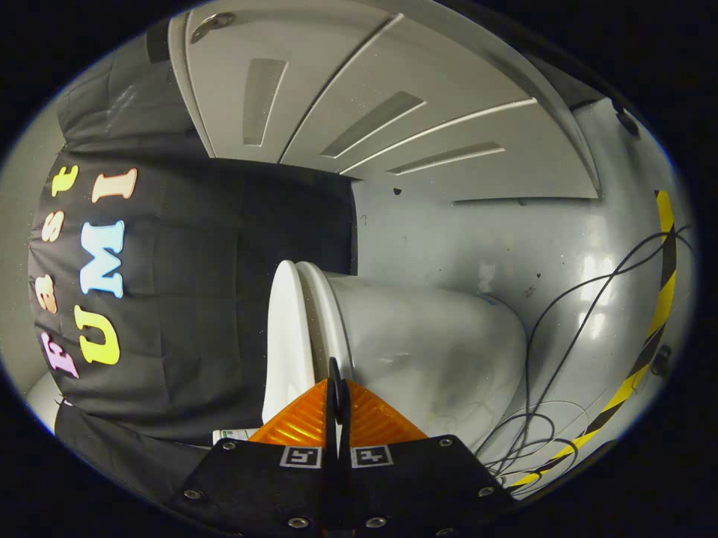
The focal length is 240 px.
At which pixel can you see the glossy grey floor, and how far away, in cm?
(448, 238), 64.3 cm

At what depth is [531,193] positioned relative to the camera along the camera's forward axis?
32.0 cm

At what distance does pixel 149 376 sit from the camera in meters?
0.70

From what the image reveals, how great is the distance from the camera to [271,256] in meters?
1.03

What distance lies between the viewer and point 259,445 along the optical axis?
6.0cm

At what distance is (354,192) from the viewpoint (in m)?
1.16

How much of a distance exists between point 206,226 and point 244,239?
0.617 ft

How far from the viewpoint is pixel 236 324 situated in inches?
36.75

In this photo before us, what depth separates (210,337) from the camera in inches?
34.29

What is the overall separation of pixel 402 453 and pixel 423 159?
373mm

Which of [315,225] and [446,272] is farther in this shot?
[315,225]

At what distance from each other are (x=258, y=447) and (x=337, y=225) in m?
1.19

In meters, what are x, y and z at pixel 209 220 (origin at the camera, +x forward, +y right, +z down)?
(0.903, -0.643, -0.253)

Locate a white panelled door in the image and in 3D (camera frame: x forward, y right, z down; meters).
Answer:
[372,96], at (0.173, 0.018, -0.183)

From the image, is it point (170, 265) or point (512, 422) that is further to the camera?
point (170, 265)

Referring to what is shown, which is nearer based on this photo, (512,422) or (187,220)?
(512,422)

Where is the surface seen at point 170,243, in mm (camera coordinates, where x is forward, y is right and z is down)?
(815, -792, -137)

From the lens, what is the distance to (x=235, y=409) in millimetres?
870

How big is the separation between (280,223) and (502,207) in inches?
35.60
